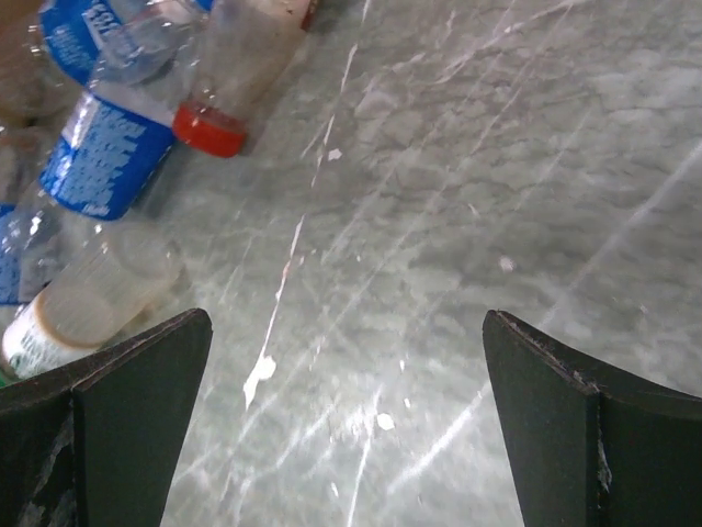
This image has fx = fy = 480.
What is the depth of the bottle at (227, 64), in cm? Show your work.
Real size ≈ 4.0 cm
Opposite edges: (202, 55), (273, 81)
Size in pixels = √((273 - 202)² + (81 - 55)²) = 76 px
Depth = focal length × real size / size in pixels = 480 × 4.0 / 76 = 25.3 cm
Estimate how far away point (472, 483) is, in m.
0.21
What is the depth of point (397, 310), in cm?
23.4
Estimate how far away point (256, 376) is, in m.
0.27
